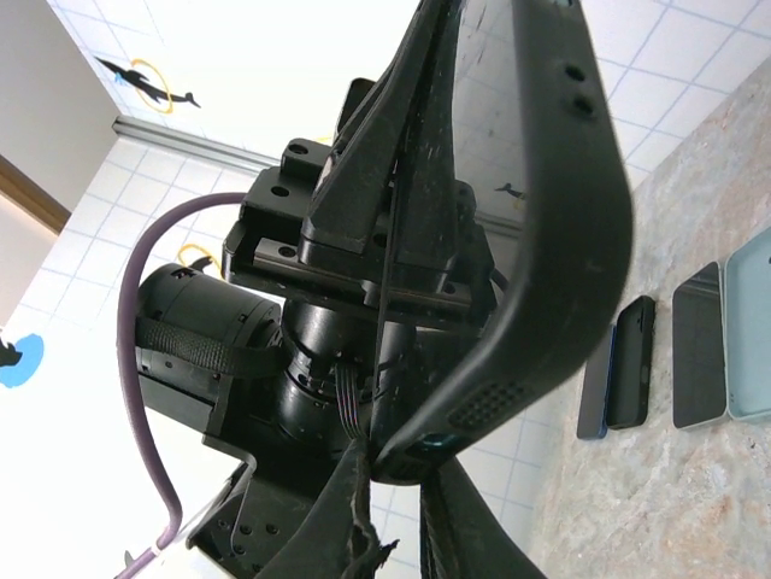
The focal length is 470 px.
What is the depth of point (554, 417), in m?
0.733
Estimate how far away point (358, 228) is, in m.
0.138
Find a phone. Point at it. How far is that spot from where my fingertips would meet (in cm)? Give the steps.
Where the fingertips would meet: at (400, 462), depth ≈ 9.5 cm
Phone: at (633, 346), depth ≈ 53.7 cm
Ahead = object depth - fingertip depth = 53.7 - 9.5 = 44.2 cm
Right of the fingertips ≈ 27.7 cm
Down from the fingertips ≈ 3.0 cm
Total distance = sqrt(ahead^2 + right^2 + down^2) = sqrt(44.2^2 + 27.7^2 + 3.0^2) = 52.2 cm
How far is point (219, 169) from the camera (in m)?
0.944
